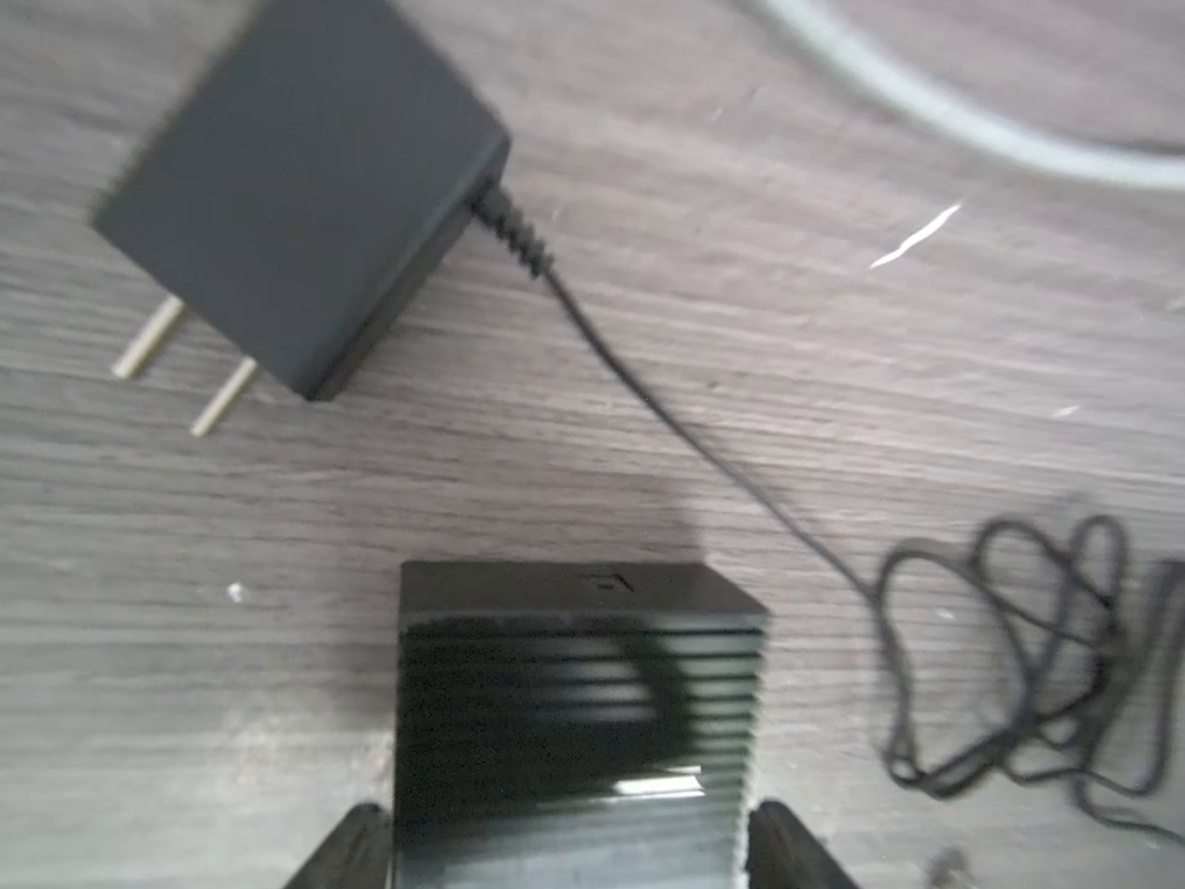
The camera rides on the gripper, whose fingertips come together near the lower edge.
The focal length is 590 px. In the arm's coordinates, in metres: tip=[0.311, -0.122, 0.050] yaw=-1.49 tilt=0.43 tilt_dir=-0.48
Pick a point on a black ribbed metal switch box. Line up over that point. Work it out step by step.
Black ribbed metal switch box: pixel (579, 675)
Where the gripper would land: (545, 811)
Offset right in the picture ≈ 0.006 m
Offset up in the picture ≈ 0.024 m
Picture right, in the arm's axes = (cos(yaw), sin(yaw)) = (cos(-1.49), sin(-1.49)) = (0.081, -0.997)
Picture up, in the arm's axes = (-sin(yaw), cos(yaw)) = (0.997, 0.081)
Move = offset right × picture right + offset up × picture up = 0.006 × (0.081, -0.997) + 0.024 × (0.997, 0.081) = (0.024, -0.004) m
New position = tip + move = (0.311, -0.122) + (0.024, -0.004) = (0.335, -0.126) m
Distance to move = √(0.024² + (-0.004)²) = 0.024 m
Lined up to begin with (within 0.02 m)? 0.024 ≥ 0.02, so no
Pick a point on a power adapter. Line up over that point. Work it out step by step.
Power adapter: pixel (292, 203)
Where the gripper would land: (545, 811)
Offset right in the picture ≈ -0.036 m
Offset up in the picture ≈ 0.091 m
Picture right, in the arm's axes = (cos(yaw), sin(yaw)) = (cos(-1.49), sin(-1.49)) = (0.081, -0.997)
Picture up, in the arm's axes = (-sin(yaw), cos(yaw)) = (0.997, 0.081)
Move = offset right × picture right + offset up × picture up = -0.036 × (0.081, -0.997) + 0.091 × (0.997, 0.081) = (0.088, 0.043) m
New position = tip + move = (0.311, -0.122) + (0.088, 0.043) = (0.399, -0.079) m
Distance to move = √(0.088² + 0.043²) = 0.098 m
Lined up to begin with (within 0.02 m)? 0.098 ≥ 0.02, so no
